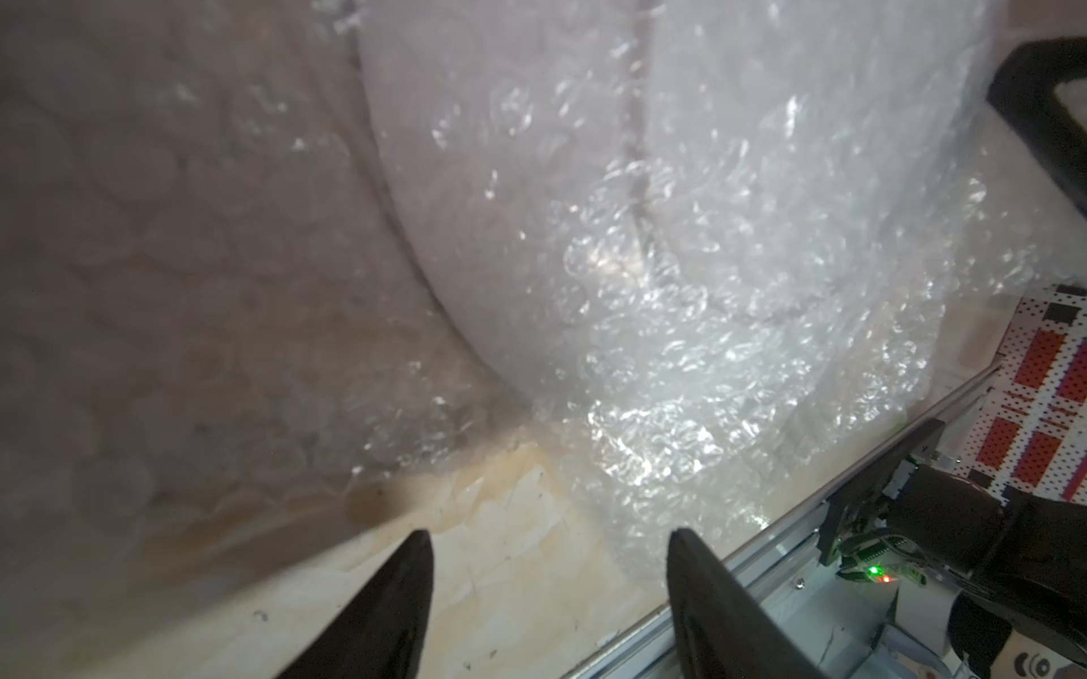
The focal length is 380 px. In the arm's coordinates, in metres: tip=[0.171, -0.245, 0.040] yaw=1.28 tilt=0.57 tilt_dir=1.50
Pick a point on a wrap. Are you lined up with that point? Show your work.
Wrap: pixel (705, 295)
Where the gripper would land: (493, 473)
Error right in the image ≈ 0.053 m
Error up in the image ≈ 0.053 m
Image right, in the arm's axes = (cos(yaw), sin(yaw)) = (cos(1.28), sin(1.28)) = (0.287, 0.958)
Image up, in the arm's axes = (-sin(yaw), cos(yaw)) = (-0.958, 0.287)
Move = error right × image right + error up × image up = 0.053 × (0.287, 0.958) + 0.053 × (-0.958, 0.287) = (-0.036, 0.066) m
New position = tip + move = (0.171, -0.245) + (-0.036, 0.066) = (0.135, -0.179) m
Length of the move = √((-0.036)² + 0.066²) = 0.075 m
Lined up (within 0.02 m)? 0.075 ≥ 0.02, so no
